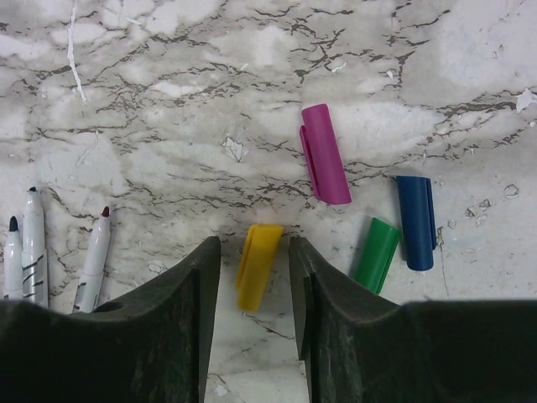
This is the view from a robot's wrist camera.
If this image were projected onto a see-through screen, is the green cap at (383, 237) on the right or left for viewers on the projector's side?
right

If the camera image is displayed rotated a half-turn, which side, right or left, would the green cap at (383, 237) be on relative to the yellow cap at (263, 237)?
left

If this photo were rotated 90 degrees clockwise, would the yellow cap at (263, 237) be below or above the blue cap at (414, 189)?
above

